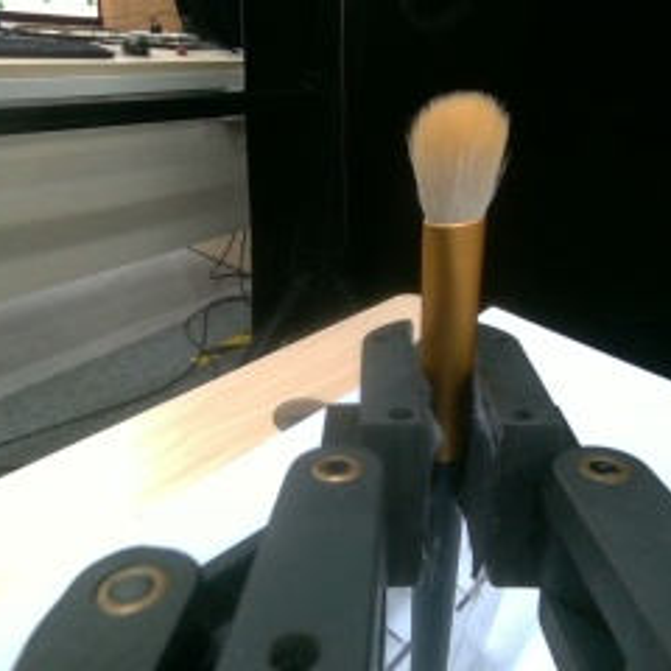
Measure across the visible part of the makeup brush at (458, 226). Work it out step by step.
Physical size ≈ 5.3 cm
Edge pixels: (458, 93), (458, 459)
Size in pixels = 459 - 93 = 366 px
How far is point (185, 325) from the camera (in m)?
1.86
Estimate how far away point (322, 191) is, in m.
1.42
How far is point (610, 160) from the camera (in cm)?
105.6
